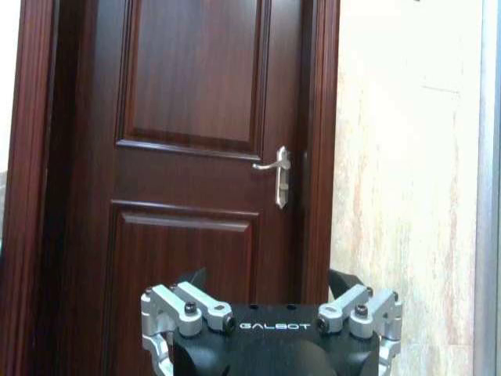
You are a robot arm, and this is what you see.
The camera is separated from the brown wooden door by 77cm.
